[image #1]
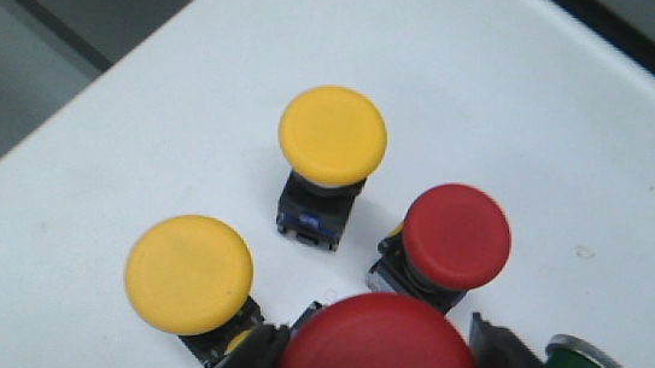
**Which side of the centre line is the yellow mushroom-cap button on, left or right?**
left

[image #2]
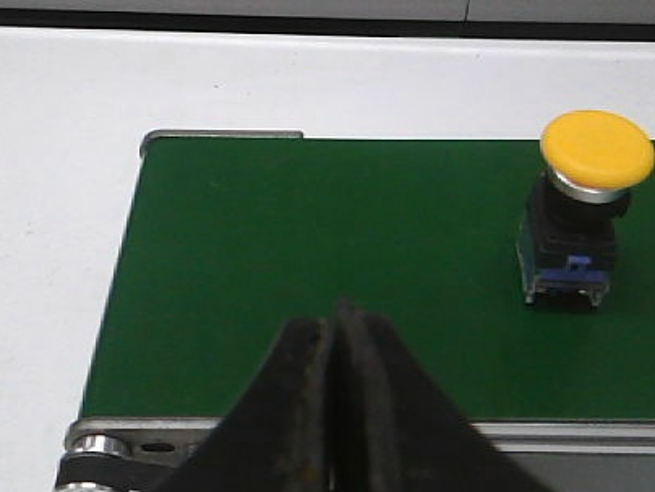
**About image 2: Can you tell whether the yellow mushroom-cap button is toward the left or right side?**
right

